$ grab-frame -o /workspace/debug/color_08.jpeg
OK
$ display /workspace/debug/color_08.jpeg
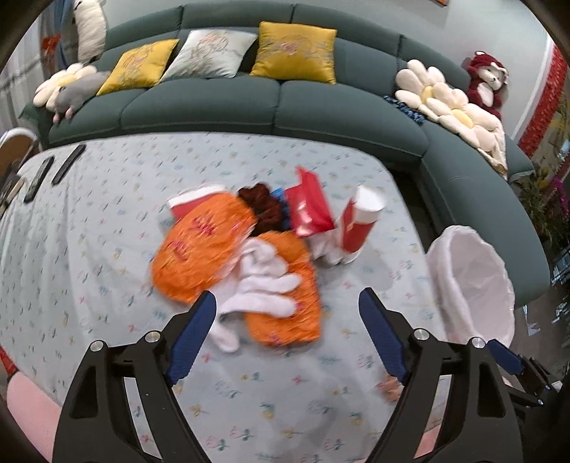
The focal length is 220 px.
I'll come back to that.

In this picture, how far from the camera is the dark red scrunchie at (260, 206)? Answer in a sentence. In camera coordinates, the dark red scrunchie at (260, 206) has a depth of 11.2 in.
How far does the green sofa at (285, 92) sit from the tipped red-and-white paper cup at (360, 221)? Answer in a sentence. From the tipped red-and-white paper cup at (360, 221) to the green sofa at (285, 92) it is 31.8 in.
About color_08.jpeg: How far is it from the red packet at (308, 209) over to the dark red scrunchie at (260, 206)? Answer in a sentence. A string stretched from the red packet at (308, 209) to the dark red scrunchie at (260, 206) would measure 2.8 in.
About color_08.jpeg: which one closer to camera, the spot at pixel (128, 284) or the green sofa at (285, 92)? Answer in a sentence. For the spot at pixel (128, 284) versus the green sofa at (285, 92), closer to the camera is the spot at pixel (128, 284).
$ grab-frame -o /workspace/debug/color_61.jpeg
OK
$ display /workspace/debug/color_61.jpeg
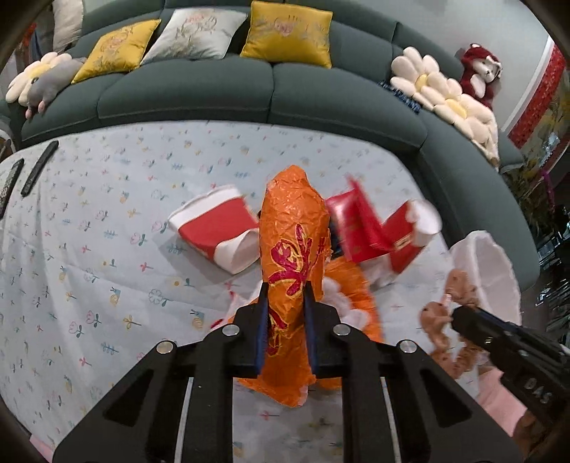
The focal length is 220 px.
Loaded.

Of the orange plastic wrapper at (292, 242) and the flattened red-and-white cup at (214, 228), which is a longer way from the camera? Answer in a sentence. From the camera's viewpoint, the farther of the orange plastic wrapper at (292, 242) and the flattened red-and-white cup at (214, 228) is the flattened red-and-white cup.
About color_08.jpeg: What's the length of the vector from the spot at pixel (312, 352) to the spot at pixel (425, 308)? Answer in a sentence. The spot at pixel (312, 352) and the spot at pixel (425, 308) sit about 6.8 in from each other.
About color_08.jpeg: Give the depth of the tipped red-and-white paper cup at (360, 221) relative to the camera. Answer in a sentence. The estimated depth of the tipped red-and-white paper cup at (360, 221) from the camera is 9.4 in.
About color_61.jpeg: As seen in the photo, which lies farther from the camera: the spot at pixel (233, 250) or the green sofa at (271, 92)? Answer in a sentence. Between the spot at pixel (233, 250) and the green sofa at (271, 92), the greater distance from the camera belongs to the green sofa at (271, 92).
